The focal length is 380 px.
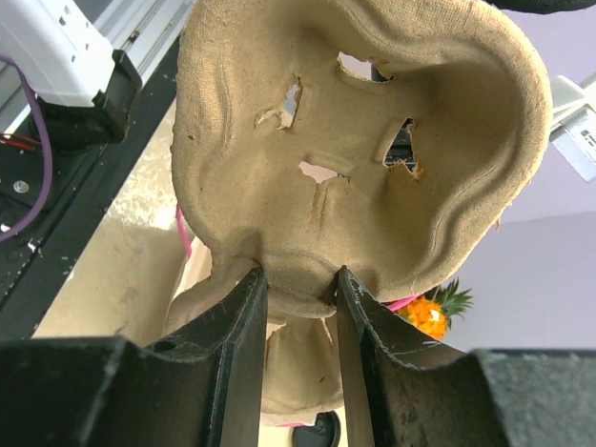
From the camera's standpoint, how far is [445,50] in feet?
0.309

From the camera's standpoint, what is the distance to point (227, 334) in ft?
0.271

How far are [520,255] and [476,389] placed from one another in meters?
0.880

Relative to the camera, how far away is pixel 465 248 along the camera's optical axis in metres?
0.126

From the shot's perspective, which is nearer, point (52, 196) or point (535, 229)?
point (52, 196)

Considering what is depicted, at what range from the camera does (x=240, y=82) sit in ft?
0.360

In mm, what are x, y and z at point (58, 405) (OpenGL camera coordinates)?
(-20, -15, -30)

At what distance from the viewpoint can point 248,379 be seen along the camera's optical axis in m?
0.082

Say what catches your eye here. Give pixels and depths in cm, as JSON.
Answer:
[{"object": "pulp cup carrier", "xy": [356, 140], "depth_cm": 15.0}]

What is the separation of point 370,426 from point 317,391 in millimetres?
106

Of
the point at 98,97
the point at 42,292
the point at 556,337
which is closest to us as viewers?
the point at 98,97

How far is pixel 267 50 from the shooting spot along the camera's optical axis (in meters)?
0.114

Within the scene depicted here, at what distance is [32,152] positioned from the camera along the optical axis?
16.63 inches

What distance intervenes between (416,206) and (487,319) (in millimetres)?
750

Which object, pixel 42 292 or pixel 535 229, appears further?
pixel 535 229

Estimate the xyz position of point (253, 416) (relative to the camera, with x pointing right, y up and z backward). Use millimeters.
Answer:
(-11, -47, -89)

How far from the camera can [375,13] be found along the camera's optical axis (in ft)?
0.298

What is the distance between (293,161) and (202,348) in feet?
0.321
